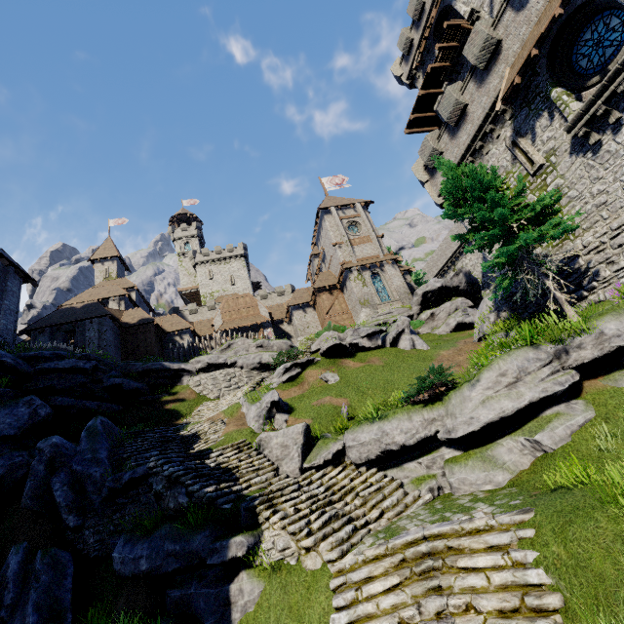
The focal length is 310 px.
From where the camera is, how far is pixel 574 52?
13.6 metres

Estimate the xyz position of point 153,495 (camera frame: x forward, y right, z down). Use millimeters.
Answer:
(10594, -5380, 6240)

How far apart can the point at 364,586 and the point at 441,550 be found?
168 centimetres

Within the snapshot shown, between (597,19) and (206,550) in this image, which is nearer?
(206,550)

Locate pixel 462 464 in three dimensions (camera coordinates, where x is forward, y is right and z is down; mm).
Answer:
(8781, 4240, 4295)

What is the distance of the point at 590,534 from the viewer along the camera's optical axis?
452cm

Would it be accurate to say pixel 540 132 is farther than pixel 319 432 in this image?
Yes

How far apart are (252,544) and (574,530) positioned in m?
7.11

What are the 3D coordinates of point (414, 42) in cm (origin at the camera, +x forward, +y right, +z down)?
(2838, 935, -2452)

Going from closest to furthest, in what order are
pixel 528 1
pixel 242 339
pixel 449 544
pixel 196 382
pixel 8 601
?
pixel 449 544
pixel 8 601
pixel 528 1
pixel 196 382
pixel 242 339

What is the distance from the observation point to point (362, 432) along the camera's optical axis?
10.9 meters

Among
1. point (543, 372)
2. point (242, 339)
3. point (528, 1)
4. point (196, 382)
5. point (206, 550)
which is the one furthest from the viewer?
point (242, 339)

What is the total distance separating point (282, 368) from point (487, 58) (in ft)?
65.5

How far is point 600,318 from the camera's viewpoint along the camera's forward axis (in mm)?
8609

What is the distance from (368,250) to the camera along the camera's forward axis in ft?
118

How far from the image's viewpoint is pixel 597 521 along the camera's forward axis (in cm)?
460

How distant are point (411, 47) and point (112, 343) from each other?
39.1 m

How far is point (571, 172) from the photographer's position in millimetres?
13977

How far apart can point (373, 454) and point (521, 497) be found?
14.8ft

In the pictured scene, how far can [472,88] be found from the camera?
17484 mm

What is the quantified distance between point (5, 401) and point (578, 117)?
2956cm

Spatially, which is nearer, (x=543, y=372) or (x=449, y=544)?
(x=449, y=544)

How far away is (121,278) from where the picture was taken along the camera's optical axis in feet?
140
